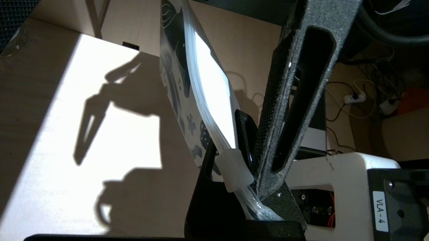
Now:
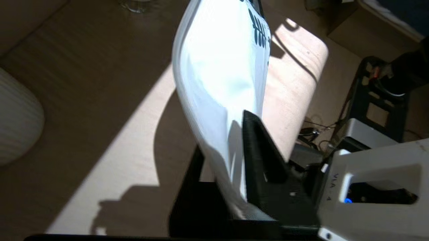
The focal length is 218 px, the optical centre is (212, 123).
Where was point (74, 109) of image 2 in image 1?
out of view
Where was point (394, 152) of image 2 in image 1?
[312, 168]
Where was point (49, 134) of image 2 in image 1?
out of view
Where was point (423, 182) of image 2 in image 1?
[337, 208]
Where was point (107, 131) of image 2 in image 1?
out of view
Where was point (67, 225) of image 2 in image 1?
out of view
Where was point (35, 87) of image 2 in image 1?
out of view
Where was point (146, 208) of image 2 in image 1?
out of view
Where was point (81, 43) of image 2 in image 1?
out of view
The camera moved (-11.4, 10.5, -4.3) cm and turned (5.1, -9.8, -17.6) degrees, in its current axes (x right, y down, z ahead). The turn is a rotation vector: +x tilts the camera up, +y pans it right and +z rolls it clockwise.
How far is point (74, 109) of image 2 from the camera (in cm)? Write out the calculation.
In image 1: out of view, so can't triangulate
Depth ≈ 24.1 cm
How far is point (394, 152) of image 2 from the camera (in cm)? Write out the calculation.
In image 1: (312, 168)
Lens distortion: small
Corrected for the turn = (312, 168) rotated by (-5.1, 9.8, 17.6) degrees = (340, 232)
Parallax in y = 232 - 152 = 80 px
Pixels from centre = 232 - 123 = 109 px
Depth = (focal length × move down - pixels from centre × move ahead) / parallax = (218 × 10.5 - 109 × (-4.3)) / 80 = (2289 - (-468.7)) / 80 = 2757.7 / 80 = 34.5 cm
